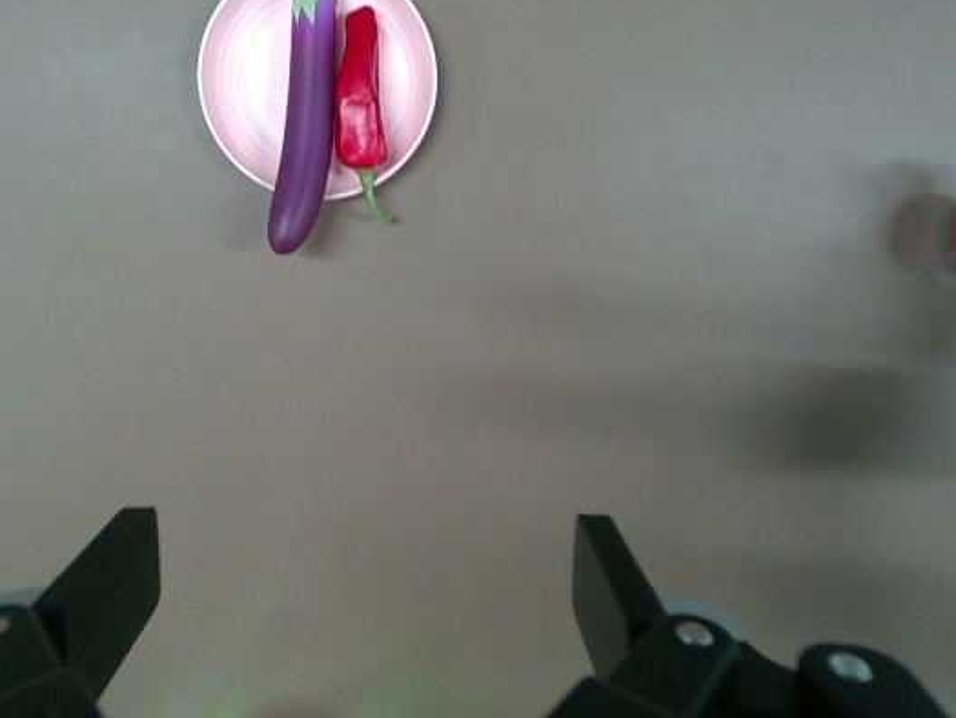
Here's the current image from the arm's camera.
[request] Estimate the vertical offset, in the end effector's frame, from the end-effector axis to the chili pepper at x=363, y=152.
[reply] That's 13.6 cm up, gripper frame.
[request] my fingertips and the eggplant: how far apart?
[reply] Distance is 43.2 cm.
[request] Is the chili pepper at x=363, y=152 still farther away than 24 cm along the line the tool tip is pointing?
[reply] Yes.
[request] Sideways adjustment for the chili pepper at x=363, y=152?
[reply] Roughly 3.0 cm to the left for the chili pepper at x=363, y=152.
